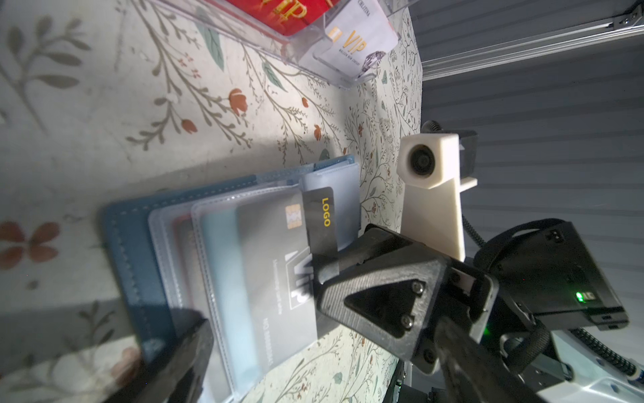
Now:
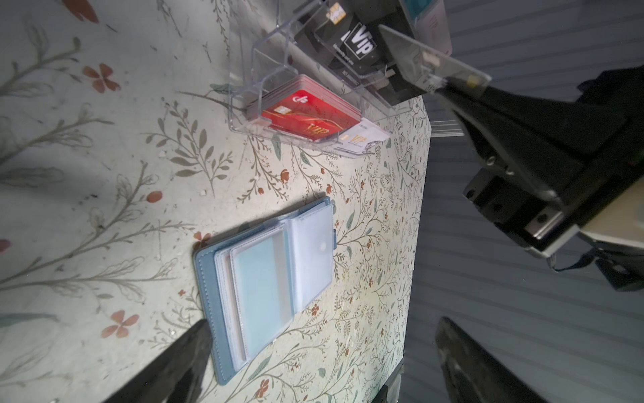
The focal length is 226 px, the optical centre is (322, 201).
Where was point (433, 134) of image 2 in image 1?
[424, 76]
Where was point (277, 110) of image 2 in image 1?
out of view
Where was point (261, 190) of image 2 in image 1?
[189, 126]
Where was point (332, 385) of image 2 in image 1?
[352, 385]
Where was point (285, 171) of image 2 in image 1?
[237, 93]
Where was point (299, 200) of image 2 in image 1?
[273, 147]
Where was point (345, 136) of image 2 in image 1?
[336, 32]
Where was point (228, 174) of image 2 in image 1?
[83, 78]
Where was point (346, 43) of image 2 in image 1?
out of view
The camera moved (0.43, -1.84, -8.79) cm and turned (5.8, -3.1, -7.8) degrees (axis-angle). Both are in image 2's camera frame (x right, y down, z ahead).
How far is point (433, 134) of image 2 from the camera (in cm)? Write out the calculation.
Match in image 1: (424, 76)
Lens distortion: small, but non-square pixels can throw off triangulation
Depth by eye ≈ 82.0 cm
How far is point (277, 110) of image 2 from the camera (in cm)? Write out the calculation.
Match in image 1: out of view, so can't triangulate
Depth by eye ≈ 15.9 cm
